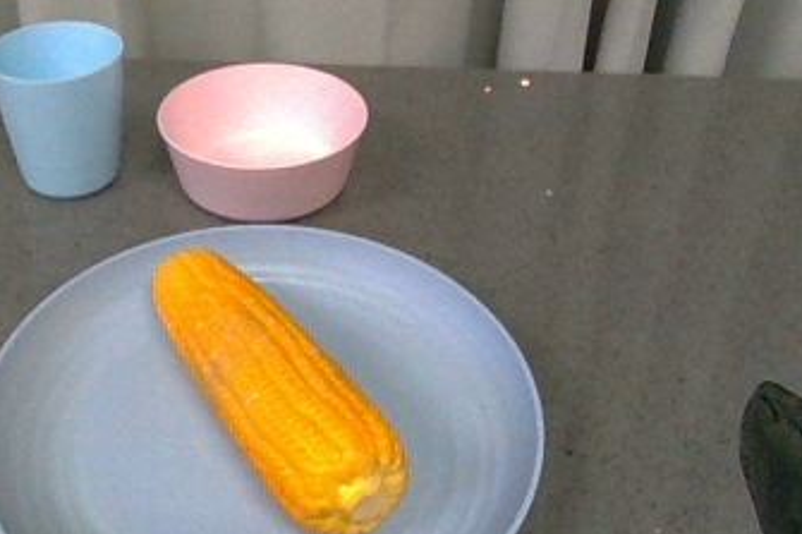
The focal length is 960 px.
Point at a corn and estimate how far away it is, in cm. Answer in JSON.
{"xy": [317, 439], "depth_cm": 34.0}
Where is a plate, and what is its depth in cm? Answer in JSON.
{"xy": [118, 494], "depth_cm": 37.5}
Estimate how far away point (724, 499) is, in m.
0.38
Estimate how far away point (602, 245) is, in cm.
52.0
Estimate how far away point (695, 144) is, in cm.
61.5
